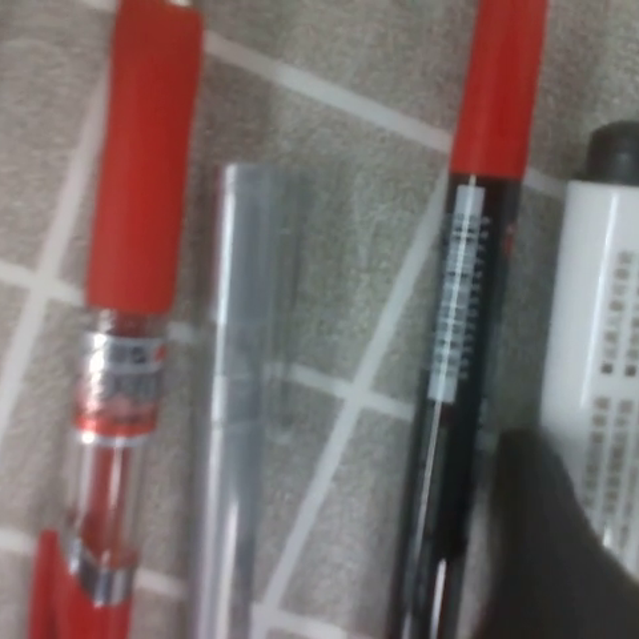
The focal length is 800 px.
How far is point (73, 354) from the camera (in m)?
0.12
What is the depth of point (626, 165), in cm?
10.2
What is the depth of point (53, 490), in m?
0.12
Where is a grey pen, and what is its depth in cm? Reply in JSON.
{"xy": [250, 266], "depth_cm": 10.7}
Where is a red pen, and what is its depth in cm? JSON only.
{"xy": [88, 558], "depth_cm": 11.1}
